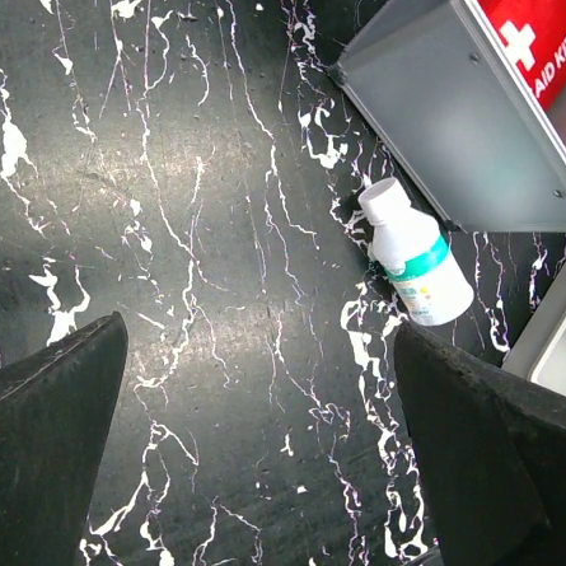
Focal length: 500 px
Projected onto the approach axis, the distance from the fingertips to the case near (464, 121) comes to 16 cm.
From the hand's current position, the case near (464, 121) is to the right.
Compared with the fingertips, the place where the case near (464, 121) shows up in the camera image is higher.
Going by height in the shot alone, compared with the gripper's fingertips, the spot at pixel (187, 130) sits higher.
